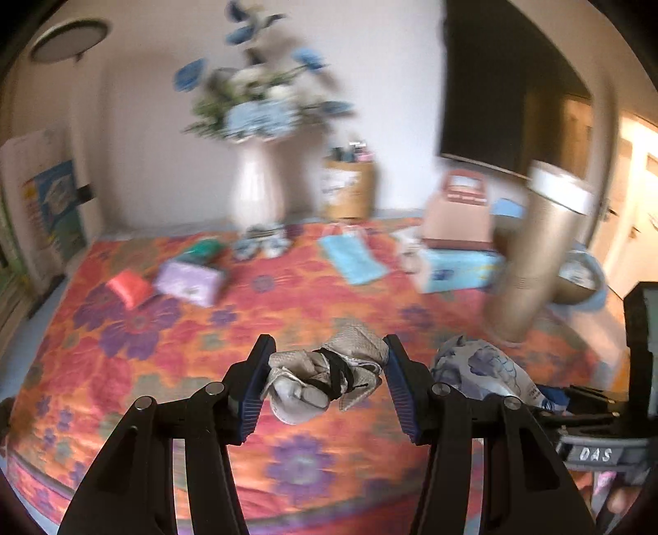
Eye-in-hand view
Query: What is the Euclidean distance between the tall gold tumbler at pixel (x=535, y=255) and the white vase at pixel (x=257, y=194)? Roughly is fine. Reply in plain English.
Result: Straight-line distance, the tall gold tumbler at pixel (x=535, y=255) to the white vase at pixel (x=257, y=194): 37 cm.
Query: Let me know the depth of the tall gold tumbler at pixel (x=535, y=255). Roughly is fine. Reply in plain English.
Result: Along the camera's viewing axis, the tall gold tumbler at pixel (x=535, y=255) is 18 cm out.
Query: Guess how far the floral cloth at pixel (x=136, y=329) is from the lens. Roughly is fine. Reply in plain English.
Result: The floral cloth at pixel (x=136, y=329) is at a depth of 22 cm.
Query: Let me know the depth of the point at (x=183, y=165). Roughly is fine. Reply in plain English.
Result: The camera sees the point at (x=183, y=165) at a depth of 40 cm.
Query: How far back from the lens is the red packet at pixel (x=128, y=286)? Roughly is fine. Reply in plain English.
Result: From the viewpoint of this photo, the red packet at pixel (x=128, y=286) is 24 cm away.
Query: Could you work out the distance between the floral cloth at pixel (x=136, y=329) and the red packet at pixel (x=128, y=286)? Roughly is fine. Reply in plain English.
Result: The 3D distance between the floral cloth at pixel (x=136, y=329) and the red packet at pixel (x=128, y=286) comes to 6 cm.
